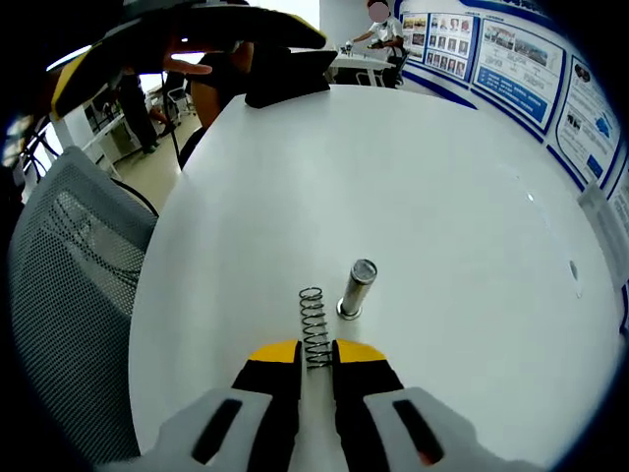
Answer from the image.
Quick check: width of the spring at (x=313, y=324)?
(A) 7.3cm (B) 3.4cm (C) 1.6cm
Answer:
C
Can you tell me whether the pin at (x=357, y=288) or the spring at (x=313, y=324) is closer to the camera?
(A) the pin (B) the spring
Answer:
A
